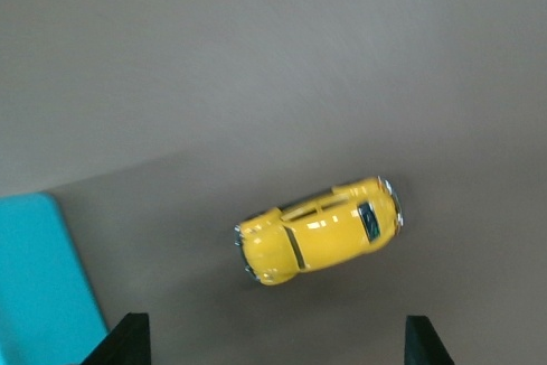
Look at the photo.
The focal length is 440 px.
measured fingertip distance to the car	10.4 centimetres
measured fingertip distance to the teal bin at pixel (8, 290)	16.5 centimetres
